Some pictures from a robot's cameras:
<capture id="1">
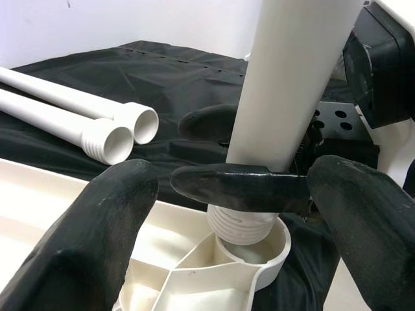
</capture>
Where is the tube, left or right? Left
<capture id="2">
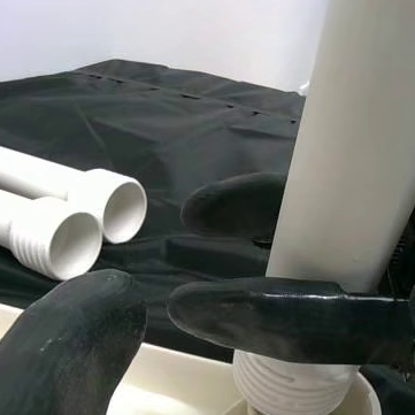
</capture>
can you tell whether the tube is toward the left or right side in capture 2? Left
